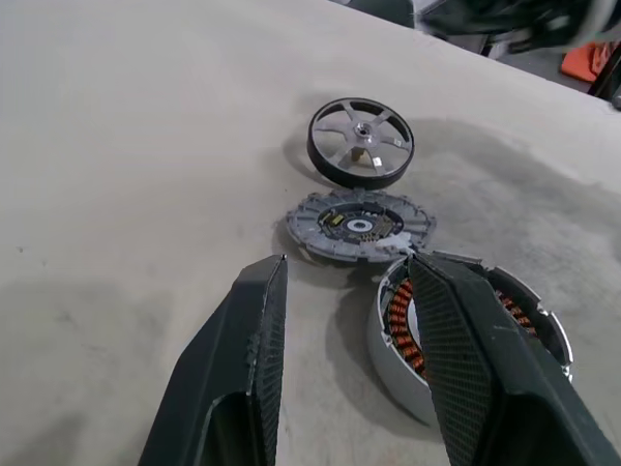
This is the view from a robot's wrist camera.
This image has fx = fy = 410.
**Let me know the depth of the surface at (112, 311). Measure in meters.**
0.190 m

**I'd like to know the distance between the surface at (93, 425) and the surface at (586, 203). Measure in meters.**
0.373 m

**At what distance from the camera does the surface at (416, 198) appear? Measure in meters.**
0.292 m

